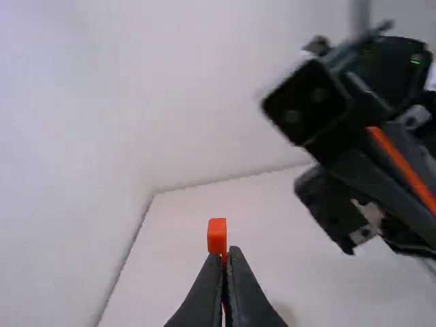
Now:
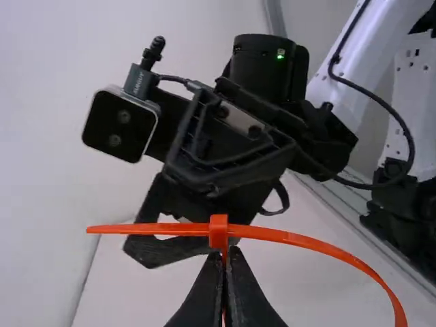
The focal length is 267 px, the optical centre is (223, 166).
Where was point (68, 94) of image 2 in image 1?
[149, 65]
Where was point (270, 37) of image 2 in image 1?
moved
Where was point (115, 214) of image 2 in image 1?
[168, 182]
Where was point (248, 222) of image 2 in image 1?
moved
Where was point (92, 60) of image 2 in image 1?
[175, 37]
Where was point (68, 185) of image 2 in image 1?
[134, 148]
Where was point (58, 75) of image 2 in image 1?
[143, 47]
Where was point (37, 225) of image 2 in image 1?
[107, 176]
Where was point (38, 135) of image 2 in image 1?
[117, 99]
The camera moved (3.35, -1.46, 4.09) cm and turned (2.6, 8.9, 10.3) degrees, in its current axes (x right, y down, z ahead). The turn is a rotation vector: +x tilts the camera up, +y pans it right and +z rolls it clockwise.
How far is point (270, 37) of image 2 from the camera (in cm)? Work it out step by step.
Same point in image 1: it moved, so can't triangulate
Estimated depth ≈ 21.7 cm
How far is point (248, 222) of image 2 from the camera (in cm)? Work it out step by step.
Same point in image 1: it moved, so can't triangulate
Estimated depth ≈ 17.0 cm
